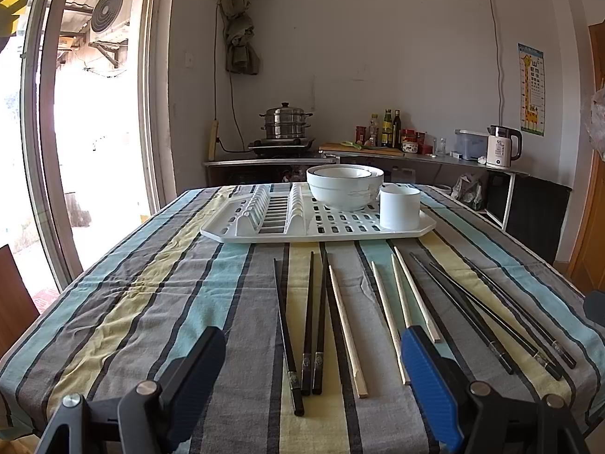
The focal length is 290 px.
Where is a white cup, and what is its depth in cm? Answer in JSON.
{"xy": [399, 207], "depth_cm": 40.5}
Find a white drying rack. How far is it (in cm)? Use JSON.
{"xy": [315, 232], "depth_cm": 42.3}
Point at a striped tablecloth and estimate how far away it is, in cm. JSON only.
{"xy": [153, 306], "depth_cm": 26.1}
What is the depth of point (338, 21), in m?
1.334
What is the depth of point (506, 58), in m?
1.205
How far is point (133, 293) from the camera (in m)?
0.278
